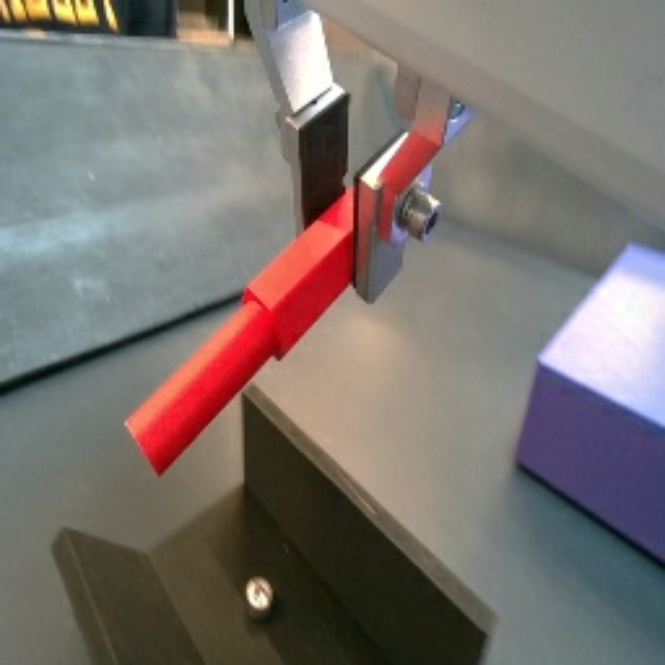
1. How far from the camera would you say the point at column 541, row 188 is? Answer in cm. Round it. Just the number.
47
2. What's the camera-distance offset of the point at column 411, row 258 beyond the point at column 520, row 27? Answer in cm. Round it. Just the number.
40
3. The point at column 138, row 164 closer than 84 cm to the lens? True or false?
True
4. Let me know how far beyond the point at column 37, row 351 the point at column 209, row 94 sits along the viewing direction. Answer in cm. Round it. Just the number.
14
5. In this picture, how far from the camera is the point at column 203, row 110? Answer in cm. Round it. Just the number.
39
